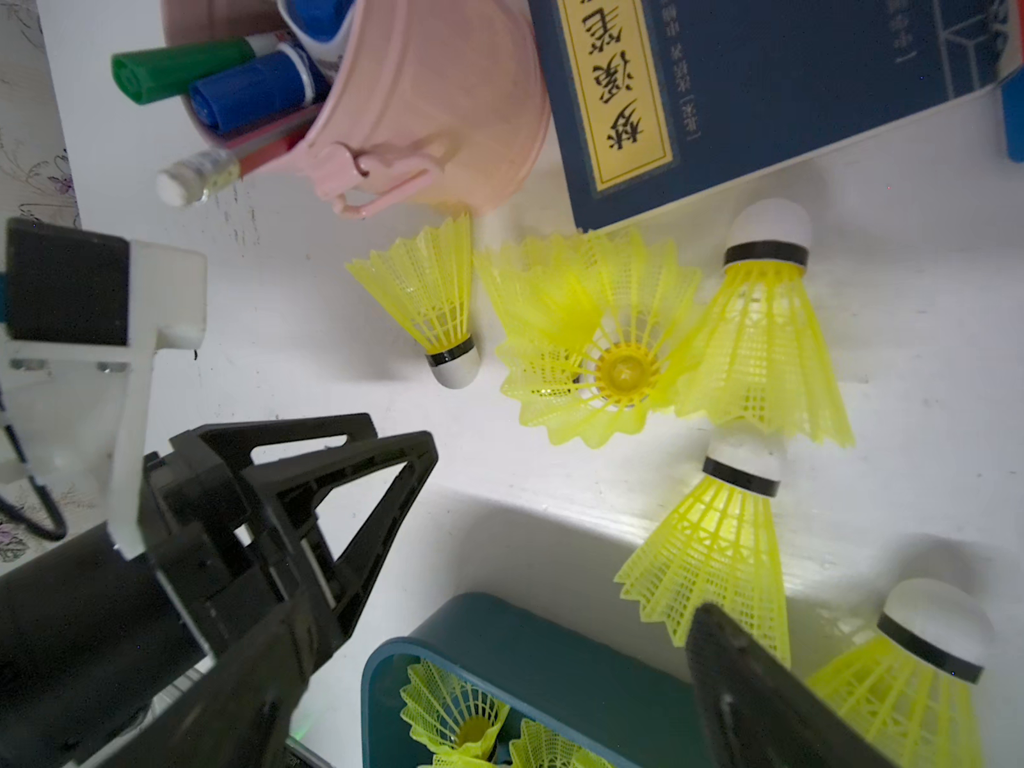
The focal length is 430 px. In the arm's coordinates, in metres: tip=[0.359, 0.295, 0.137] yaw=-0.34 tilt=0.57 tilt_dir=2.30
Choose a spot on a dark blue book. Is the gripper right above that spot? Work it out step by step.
Dark blue book: at (735, 87)
Spot straight below the gripper: (622, 447)
Error right in the picture ~ 0.033 m
Error up in the picture ~ 0.136 m
Picture right, in the arm's axes = (cos(yaw), sin(yaw)) = (cos(-0.34), sin(-0.34)) = (0.943, -0.333)
Picture up, in the arm's axes = (-sin(yaw), cos(yaw)) = (0.333, 0.943)
Move = error right * picture right + error up * picture up = 0.033 * (0.943, -0.333) + 0.136 * (0.333, 0.943) = (0.076, 0.117) m
Goal = tip + move = (0.359, 0.295) + (0.076, 0.117) = (0.435, 0.412) m
Length of the move = sqrt(0.076**2 + 0.117**2) = 0.140 m
Lined up (within 0.02 m)? 0.140 >= 0.02, so no
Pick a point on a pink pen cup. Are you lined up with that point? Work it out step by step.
Pink pen cup: at (435, 100)
Spot straight below the gripper: (622, 447)
Error right in the picture ~ -0.050 m
Error up in the picture ~ 0.124 m
Picture right, in the arm's axes = (cos(yaw), sin(yaw)) = (cos(-0.34), sin(-0.34)) = (0.943, -0.333)
Picture up, in the arm's axes = (-sin(yaw), cos(yaw)) = (0.333, 0.943)
Move = error right * picture right + error up * picture up = -0.050 * (0.943, -0.333) + 0.124 * (0.333, 0.943) = (-0.006, 0.134) m
Goal = tip + move = (0.359, 0.295) + (-0.006, 0.134) = (0.353, 0.429) m
Length of the move = sqrt((-0.006)**2 + 0.134**2) = 0.134 m
Lined up (within 0.02 m)? 0.134 >= 0.02, so no
